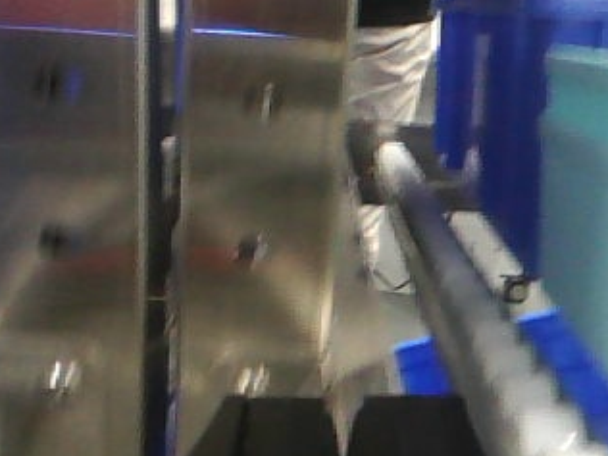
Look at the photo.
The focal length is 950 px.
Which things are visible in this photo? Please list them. Shiny metal panels, grey bar, blue surfaces, teal surface, white fabric, dark gripper fingers
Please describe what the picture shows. The picture is a blurry close view of shiny metal panels with holes or fasteners on the left, a long grey bar running diagonally on the right, blue and teal surfaces beyond it, and dark gripper fingers at the bottom edge.
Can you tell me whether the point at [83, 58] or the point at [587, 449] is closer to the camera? the point at [83, 58]
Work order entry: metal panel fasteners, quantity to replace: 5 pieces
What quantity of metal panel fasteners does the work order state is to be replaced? The work order states that 5 pieces are to be replaced.
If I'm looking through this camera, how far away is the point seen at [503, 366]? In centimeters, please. 40.8 centimetres
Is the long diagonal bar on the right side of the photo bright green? No, the long diagonal bar on the right is grey.
